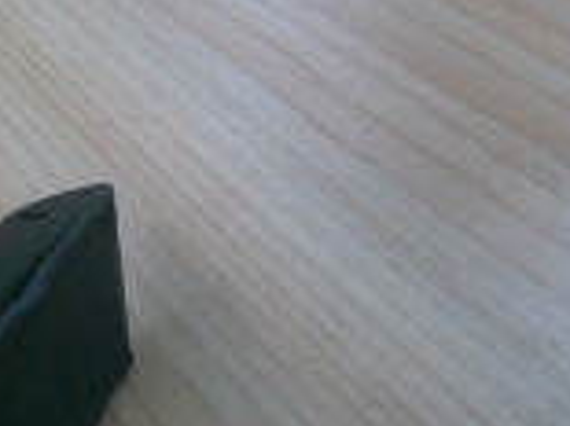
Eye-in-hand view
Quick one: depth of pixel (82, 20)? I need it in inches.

5.3 inches

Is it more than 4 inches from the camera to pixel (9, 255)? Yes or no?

No

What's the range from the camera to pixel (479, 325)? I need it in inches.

4.2 inches

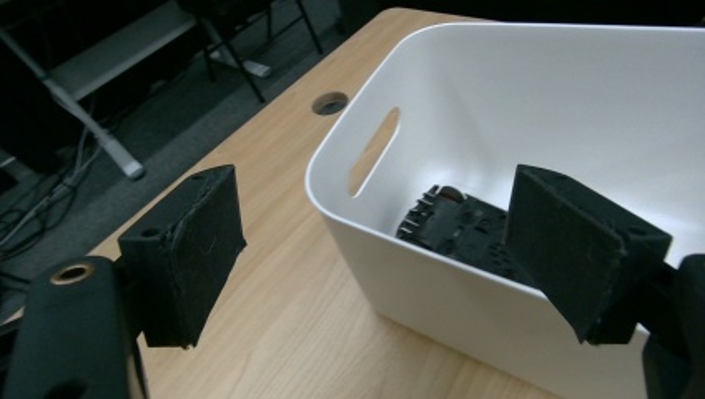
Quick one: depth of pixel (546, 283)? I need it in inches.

3.4 inches

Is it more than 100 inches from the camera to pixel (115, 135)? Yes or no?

No

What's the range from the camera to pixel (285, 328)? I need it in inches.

11.8 inches

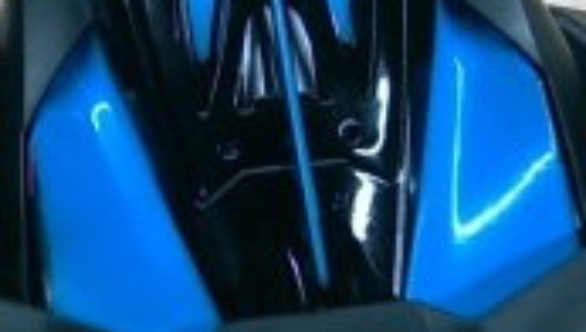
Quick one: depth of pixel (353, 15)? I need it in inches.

3.2 inches

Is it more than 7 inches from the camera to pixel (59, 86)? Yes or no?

No

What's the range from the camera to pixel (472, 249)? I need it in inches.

3.1 inches

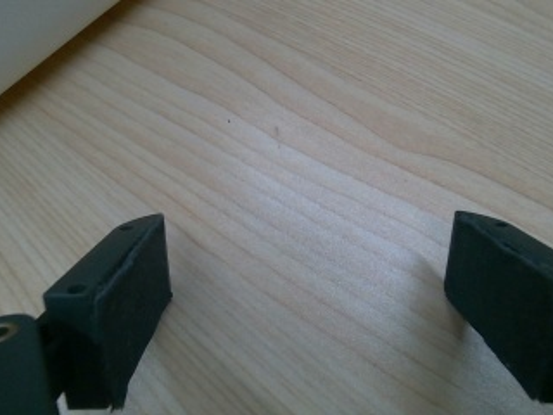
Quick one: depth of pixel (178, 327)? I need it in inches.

4.0 inches

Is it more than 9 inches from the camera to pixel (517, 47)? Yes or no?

No

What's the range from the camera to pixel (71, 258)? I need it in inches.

4.4 inches

